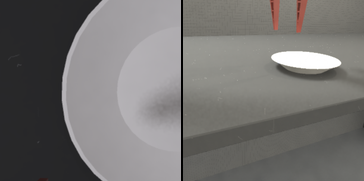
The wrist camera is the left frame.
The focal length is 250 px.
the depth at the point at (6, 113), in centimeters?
It's roughly 21.9cm from the lens.

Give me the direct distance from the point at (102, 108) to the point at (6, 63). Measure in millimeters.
They're about 85mm apart.

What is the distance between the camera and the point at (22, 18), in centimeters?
Maybe 20.2cm.

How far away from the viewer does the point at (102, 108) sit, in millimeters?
I'd estimate 199mm.

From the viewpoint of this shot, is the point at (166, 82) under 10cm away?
No

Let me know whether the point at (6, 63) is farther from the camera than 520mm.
No

